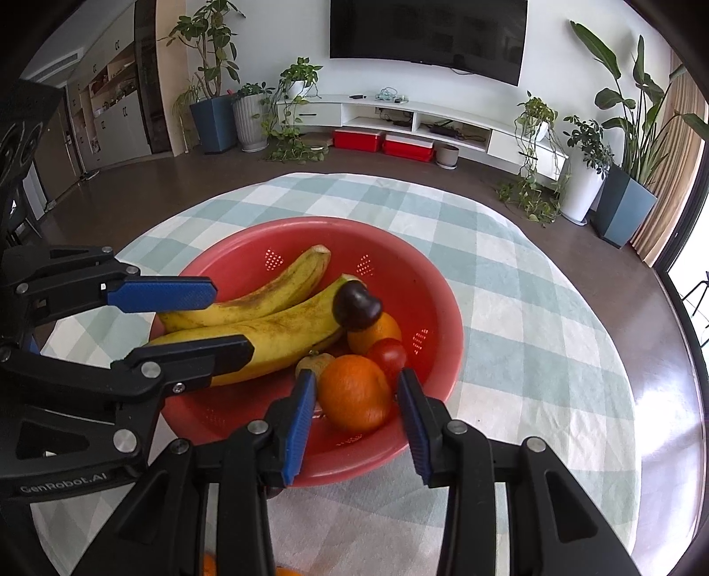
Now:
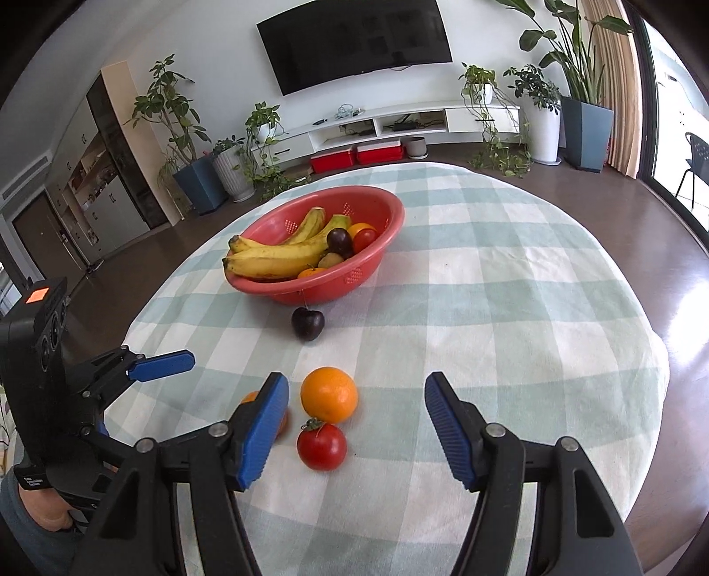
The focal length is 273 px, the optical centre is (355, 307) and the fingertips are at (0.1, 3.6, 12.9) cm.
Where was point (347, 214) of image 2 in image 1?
[362, 276]
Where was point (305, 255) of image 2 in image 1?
[279, 356]
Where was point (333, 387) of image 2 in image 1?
out of view
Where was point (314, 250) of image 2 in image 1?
[296, 344]
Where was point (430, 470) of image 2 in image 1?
out of view
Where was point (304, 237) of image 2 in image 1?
[287, 296]
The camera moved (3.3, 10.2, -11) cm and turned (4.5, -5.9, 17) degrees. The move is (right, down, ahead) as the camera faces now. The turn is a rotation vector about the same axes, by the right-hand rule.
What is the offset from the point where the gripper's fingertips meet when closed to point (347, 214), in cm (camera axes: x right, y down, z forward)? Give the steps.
Same point in image 1: (362, 276)
Lens distortion: small
With the camera's turn undone = (362, 276) rotated by (-4.5, 5.9, -17) degrees = (384, 292)
Disparity in y = 292 - 214 = 78 px
Pixels from centre = 292 - 307 = -15 px
Depth = (focal length * move down - pixels from centre * move ahead) / disparity = (273 * 10.2 - (-15) * (-11)) / 78 = (2784.6 - 165) / 78 = 2619.6 / 78 = 33.6 cm
Right of the camera ~ -1.1 cm
Down from the camera ~ -12.0 cm
Offset = (right, down, depth) - fingertips = (-1.1, -12.0, 33.6) - (0.1, 3.6, 12.9) = (-1.2, -15.6, 20.7) cm
Between the fingers? no
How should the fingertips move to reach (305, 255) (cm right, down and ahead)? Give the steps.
Same point in image 1: (279, 356)
Lens distortion: small
With the camera's turn undone = (279, 356) rotated by (-4.5, 5.9, -17) degrees = (328, 393)
Disparity in y = 393 - 255 = 138 px
Pixels from centre = 393 - 307 = 86 px
Depth = (focal length * move down - pixels from centre * move ahead) / disparity = (273 * 10.2 - 86 * (-11)) / 138 = (2784.6 - (-946)) / 138 = 3730.6 / 138 = 27.0 cm
Right of the camera ~ -5.1 cm
Down from the camera ~ -5.2 cm
Offset = (right, down, depth) - fingertips = (-5.1, -5.2, 27.0) - (0.1, 3.6, 12.9) = (-5.2, -8.8, 14.1) cm
Between the fingers? no
